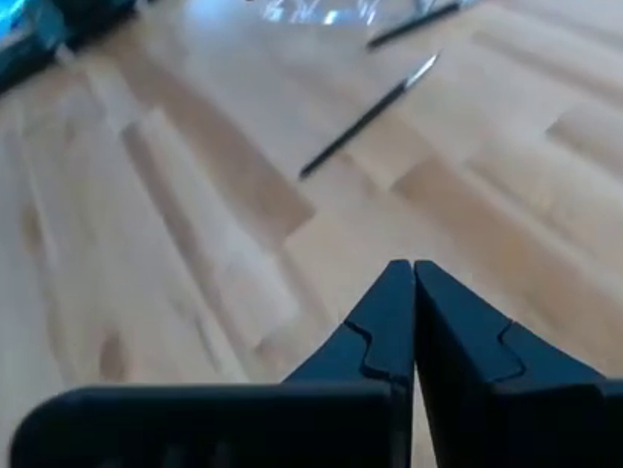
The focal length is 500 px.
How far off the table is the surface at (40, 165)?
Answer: 0 mm
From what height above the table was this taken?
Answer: 239 mm
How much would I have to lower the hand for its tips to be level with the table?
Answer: 142 mm
